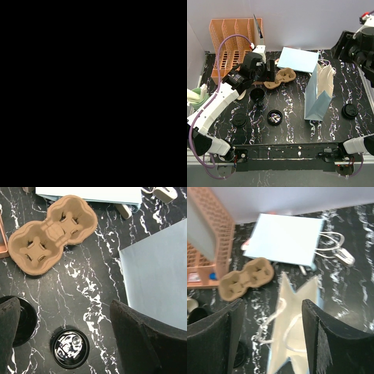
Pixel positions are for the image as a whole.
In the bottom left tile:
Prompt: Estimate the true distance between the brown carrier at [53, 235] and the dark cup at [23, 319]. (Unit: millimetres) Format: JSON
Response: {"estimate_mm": 187}

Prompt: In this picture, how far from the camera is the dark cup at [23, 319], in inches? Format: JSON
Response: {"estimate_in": 11.2}

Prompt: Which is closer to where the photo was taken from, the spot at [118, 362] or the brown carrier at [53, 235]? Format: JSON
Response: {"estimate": "brown carrier at [53, 235]"}

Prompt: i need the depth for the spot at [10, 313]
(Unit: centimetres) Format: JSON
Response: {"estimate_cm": 11.4}

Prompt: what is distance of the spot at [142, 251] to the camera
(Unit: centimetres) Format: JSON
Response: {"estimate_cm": 40.1}

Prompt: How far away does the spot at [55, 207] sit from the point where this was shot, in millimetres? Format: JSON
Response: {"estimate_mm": 371}

